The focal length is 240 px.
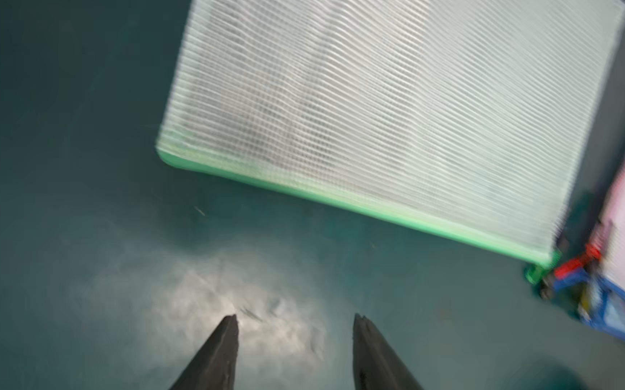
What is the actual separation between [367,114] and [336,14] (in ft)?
0.22

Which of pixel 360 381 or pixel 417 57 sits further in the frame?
pixel 417 57

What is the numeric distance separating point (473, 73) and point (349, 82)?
0.375 feet

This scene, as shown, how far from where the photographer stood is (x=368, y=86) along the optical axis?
180 mm

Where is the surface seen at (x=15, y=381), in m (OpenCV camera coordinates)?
(-0.168, 0.099, 0.126)

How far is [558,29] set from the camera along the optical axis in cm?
24.6

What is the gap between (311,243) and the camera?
19.1 centimetres

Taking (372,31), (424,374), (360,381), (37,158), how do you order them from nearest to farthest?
1. (360,381)
2. (37,158)
3. (372,31)
4. (424,374)

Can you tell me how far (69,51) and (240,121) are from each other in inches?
4.00

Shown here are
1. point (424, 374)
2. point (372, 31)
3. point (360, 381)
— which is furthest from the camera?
point (424, 374)

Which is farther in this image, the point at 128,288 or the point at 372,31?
the point at 372,31

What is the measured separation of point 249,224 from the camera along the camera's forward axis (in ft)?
0.57

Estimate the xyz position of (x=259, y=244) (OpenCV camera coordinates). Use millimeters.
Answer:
(-39, 34, 176)

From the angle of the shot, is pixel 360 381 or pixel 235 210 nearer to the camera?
pixel 360 381

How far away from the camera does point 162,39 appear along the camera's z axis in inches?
5.87

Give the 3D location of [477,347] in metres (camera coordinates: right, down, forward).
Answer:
(0.173, 0.151, 0.264)

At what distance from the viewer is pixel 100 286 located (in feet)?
0.46

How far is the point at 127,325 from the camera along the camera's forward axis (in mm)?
146

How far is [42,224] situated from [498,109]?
0.34m

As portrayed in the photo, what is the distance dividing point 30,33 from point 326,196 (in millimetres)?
198

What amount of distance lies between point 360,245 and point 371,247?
11mm

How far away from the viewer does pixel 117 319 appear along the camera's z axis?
14.4cm

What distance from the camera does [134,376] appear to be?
148 mm
